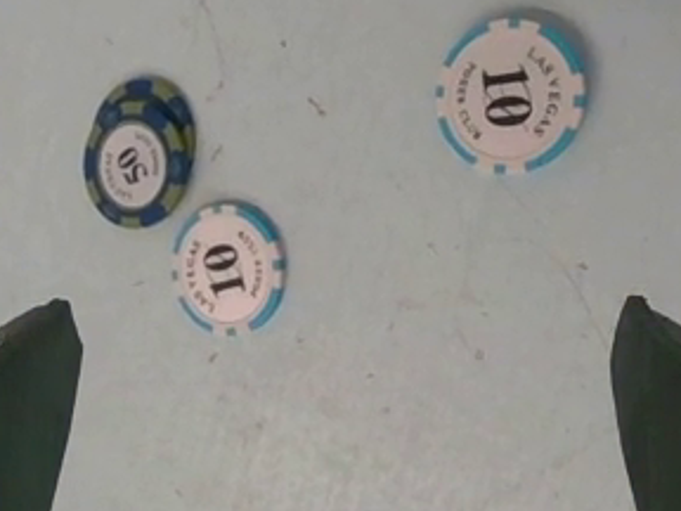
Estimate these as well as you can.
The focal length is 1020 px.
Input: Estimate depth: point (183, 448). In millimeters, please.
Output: 327 millimeters or so.
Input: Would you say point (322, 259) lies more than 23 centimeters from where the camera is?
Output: yes
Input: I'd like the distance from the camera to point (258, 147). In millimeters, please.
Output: Point (258, 147) sits about 305 millimeters away.
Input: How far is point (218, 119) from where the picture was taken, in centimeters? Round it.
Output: Somewhere near 31 centimeters.
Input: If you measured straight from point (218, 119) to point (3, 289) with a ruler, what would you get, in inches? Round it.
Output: Looks like 4 inches.
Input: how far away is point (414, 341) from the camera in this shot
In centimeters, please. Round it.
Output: 29 centimeters.
